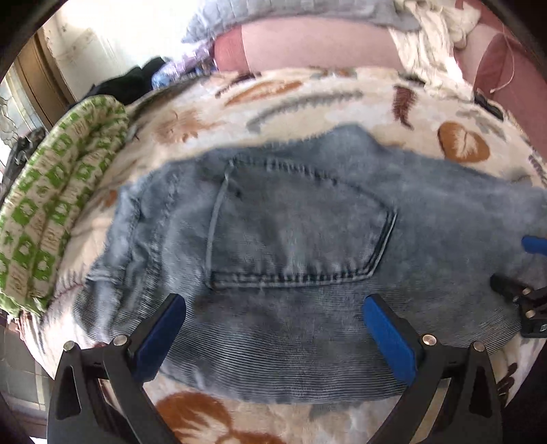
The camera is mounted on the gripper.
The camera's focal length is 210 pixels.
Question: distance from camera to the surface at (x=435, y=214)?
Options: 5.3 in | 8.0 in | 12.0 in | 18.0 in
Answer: 5.3 in

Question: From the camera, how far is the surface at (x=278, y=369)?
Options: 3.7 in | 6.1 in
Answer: 3.7 in

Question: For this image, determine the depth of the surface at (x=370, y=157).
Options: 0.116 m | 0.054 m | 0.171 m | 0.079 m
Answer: 0.171 m

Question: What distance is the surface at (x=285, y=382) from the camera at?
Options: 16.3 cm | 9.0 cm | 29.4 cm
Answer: 9.0 cm

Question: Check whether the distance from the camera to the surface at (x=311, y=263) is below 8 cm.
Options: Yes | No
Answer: No

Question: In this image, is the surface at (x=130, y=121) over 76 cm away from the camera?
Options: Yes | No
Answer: No

